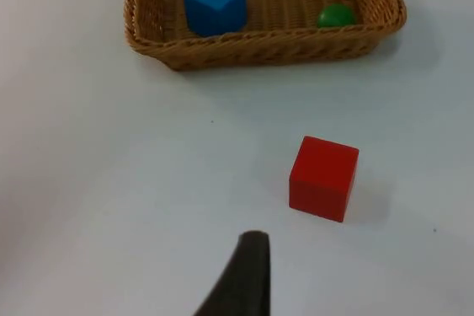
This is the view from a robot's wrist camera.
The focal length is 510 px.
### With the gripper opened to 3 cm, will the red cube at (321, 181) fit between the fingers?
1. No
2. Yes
1

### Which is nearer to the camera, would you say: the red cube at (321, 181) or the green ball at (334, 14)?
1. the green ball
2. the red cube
2

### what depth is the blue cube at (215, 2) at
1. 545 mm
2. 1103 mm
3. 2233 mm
1

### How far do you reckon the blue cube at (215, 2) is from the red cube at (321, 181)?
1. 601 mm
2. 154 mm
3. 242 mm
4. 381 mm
3

